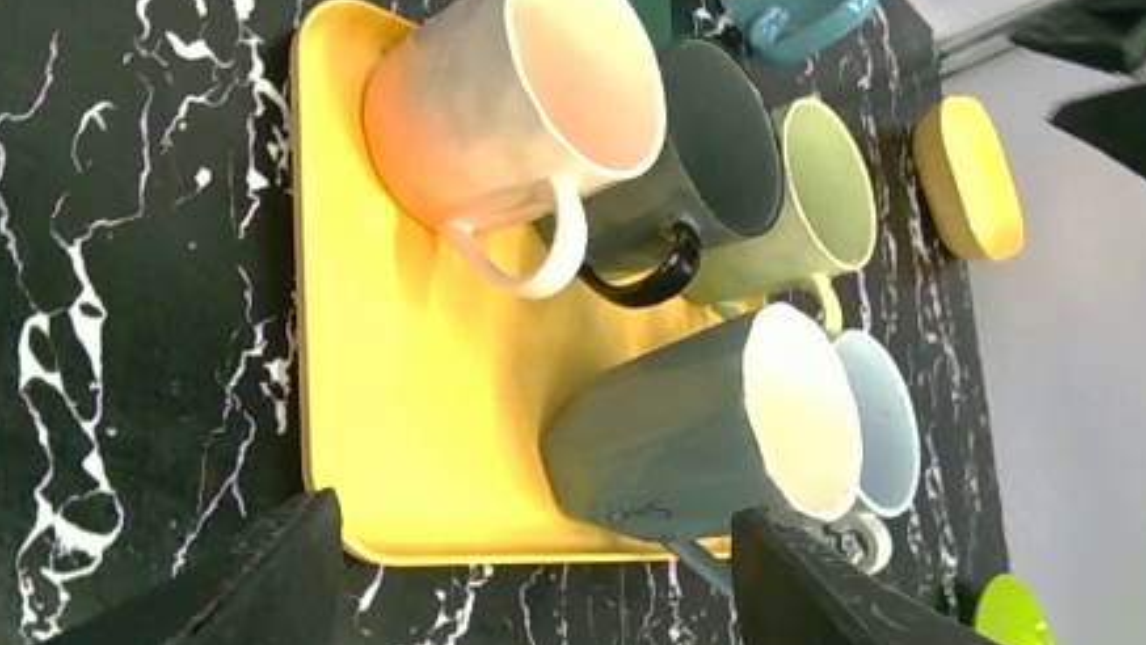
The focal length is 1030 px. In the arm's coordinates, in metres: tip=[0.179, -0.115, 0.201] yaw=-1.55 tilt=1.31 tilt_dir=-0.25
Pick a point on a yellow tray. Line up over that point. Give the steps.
Yellow tray: pixel (439, 373)
Going straight down, the gripper lands at: (41, 624)
Offset right in the picture: about 0.133 m
Offset up in the picture: about 0.108 m
Picture right, in the arm's axes = (cos(yaw), sin(yaw)) = (cos(-1.55), sin(-1.55)) = (0.021, -1.000)
Picture up, in the arm's axes = (-sin(yaw), cos(yaw)) = (1.000, 0.021)
Move = offset right * picture right + offset up * picture up = 0.133 * (0.021, -1.000) + 0.108 * (1.000, 0.021) = (0.111, -0.131) m
New position = tip + move = (0.179, -0.115) + (0.111, -0.131) = (0.290, -0.246) m
Distance to move = sqrt(0.111^2 + (-0.131)^2) = 0.172 m
Lined up before moving (within 0.02 m)? 0.172 >= 0.02, so no
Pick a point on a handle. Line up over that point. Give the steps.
Handle: pixel (567, 247)
Going straight down, the gripper lands at: (41, 624)
Offset right in the picture: about 0.126 m
Offset up in the picture: about 0.133 m
Picture right, in the arm's axes = (cos(yaw), sin(yaw)) = (cos(-1.55), sin(-1.55)) = (0.021, -1.000)
Picture up, in the arm's axes = (-sin(yaw), cos(yaw)) = (1.000, 0.021)
Move = offset right * picture right + offset up * picture up = 0.126 * (0.021, -1.000) + 0.133 * (1.000, 0.021) = (0.136, -0.123) m
New position = tip + move = (0.179, -0.115) + (0.136, -0.123) = (0.315, -0.238) m
Distance to move = sqrt(0.136^2 + (-0.123)^2) = 0.183 m
Lined up before moving (within 0.02 m)? 0.183 >= 0.02, so no
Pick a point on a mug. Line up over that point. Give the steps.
Mug: pixel (520, 103)
Going straight down, the gripper lands at: (41, 624)
Offset right in the picture: about 0.096 m
Offset up in the picture: about 0.174 m
Picture right, in the arm's axes = (cos(yaw), sin(yaw)) = (cos(-1.55), sin(-1.55)) = (0.021, -1.000)
Picture up, in the arm's axes = (-sin(yaw), cos(yaw)) = (1.000, 0.021)
Move = offset right * picture right + offset up * picture up = 0.096 * (0.021, -1.000) + 0.174 * (1.000, 0.021) = (0.176, -0.092) m
New position = tip + move = (0.179, -0.115) + (0.176, -0.092) = (0.355, -0.207) m
Distance to move = sqrt(0.176^2 + (-0.092)^2) = 0.199 m
Lined up before moving (within 0.02 m)? 0.199 >= 0.02, so no
